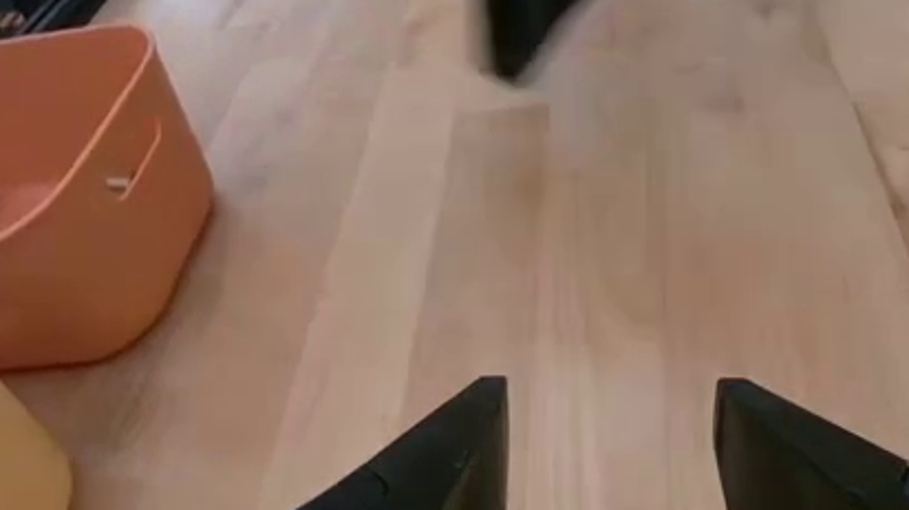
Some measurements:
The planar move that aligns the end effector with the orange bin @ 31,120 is 26.6cm left and 1.6cm up.
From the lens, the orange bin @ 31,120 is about 34.4cm away.
